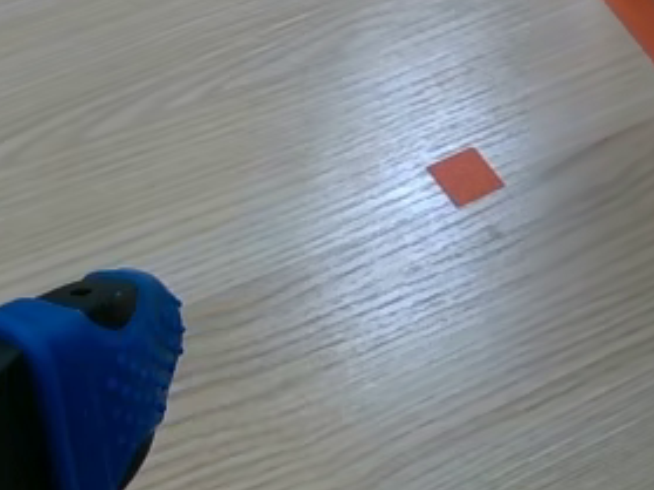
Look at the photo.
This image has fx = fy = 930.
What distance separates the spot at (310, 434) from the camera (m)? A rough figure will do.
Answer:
approximately 0.27 meters
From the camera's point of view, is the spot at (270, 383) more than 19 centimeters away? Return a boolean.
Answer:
true
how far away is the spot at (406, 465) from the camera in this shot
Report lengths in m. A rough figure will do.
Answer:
approximately 0.27 meters
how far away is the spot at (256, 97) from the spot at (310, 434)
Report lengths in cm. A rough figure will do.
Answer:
approximately 13 centimeters
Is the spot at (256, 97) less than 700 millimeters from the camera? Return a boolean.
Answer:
true
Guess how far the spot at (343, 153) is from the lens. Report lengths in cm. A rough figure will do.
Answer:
approximately 33 centimeters
